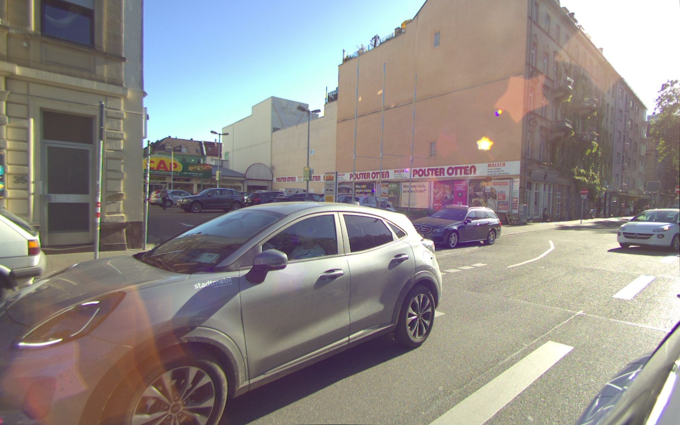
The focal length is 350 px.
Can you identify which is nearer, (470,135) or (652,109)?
(470,135)

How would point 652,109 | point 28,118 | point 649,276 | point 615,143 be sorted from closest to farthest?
point 649,276
point 28,118
point 615,143
point 652,109

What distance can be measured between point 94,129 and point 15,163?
5.81 ft

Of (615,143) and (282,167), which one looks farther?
(282,167)

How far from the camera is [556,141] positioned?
31315mm

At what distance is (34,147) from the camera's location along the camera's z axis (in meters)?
8.12

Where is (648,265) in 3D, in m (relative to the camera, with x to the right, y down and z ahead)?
(7.93, 1.39, 8.91)

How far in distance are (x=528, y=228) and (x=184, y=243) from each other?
22.2m

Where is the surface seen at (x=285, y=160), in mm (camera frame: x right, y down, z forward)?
(-8427, -7674, 59201)

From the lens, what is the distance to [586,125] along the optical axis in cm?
3677

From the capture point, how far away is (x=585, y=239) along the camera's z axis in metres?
15.6

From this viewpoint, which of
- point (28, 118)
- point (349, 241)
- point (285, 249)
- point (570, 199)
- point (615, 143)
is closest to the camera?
point (349, 241)

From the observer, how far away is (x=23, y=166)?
7.99 meters

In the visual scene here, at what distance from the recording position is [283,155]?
59901 mm

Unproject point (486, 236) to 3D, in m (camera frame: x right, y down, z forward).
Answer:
(6.14, 1.11, 14.26)

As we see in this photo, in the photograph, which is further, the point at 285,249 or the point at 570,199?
the point at 570,199

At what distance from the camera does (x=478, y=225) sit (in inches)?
539

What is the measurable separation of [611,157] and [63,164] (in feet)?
181

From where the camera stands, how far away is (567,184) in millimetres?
33640

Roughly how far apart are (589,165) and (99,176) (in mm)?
43883

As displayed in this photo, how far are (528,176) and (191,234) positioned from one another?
28.5 metres

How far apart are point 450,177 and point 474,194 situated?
2.97 metres

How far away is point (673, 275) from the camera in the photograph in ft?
25.0
